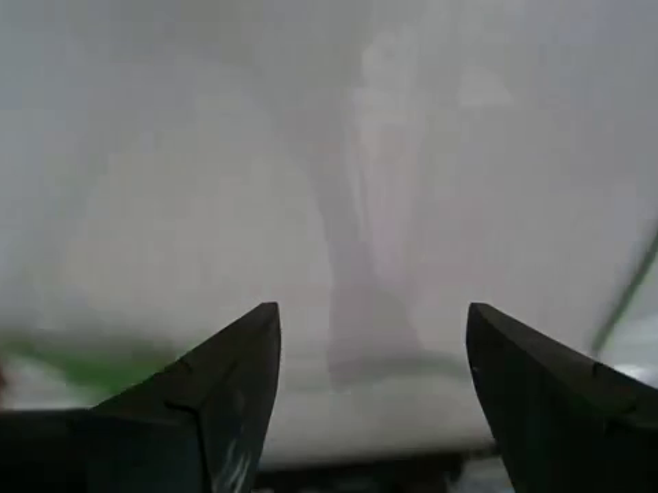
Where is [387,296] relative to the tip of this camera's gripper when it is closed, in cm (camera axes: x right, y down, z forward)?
(1.7, 0.6, 10.9)

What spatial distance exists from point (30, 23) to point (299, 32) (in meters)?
0.073

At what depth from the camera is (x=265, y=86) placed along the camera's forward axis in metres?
0.140

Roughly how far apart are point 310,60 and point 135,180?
74mm

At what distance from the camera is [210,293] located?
0.654ft

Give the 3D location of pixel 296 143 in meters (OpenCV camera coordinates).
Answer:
(-0.011, -0.036, 0.155)

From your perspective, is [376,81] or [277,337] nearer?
[277,337]

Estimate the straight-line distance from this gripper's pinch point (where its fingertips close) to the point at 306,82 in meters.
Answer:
0.081

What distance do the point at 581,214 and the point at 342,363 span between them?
0.475ft

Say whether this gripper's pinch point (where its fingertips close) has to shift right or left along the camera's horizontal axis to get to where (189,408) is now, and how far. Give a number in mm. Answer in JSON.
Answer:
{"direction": "left", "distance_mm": 30}

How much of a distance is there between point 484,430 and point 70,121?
1.125 ft

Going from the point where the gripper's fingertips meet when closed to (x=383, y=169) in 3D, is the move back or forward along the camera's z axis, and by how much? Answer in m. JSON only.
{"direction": "forward", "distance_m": 0.058}

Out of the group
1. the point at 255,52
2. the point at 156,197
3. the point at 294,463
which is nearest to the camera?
the point at 255,52

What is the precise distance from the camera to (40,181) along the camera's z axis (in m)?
0.151

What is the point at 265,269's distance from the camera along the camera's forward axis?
0.194 metres

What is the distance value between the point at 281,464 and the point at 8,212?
262 millimetres

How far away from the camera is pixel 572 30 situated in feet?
0.462

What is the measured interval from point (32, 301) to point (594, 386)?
206mm

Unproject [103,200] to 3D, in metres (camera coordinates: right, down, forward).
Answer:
(-0.081, -0.017, 0.160)

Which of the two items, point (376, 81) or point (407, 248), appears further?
point (407, 248)

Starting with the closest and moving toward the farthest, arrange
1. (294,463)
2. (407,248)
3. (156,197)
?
(156,197), (407,248), (294,463)

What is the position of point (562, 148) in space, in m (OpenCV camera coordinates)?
(0.092, -0.038, 0.171)

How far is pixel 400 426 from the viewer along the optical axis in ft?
1.046

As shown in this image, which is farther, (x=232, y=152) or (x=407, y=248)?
(x=407, y=248)

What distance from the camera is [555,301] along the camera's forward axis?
23.9 centimetres

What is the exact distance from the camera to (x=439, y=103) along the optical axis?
6.00 inches

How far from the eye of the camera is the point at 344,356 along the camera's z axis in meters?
0.248
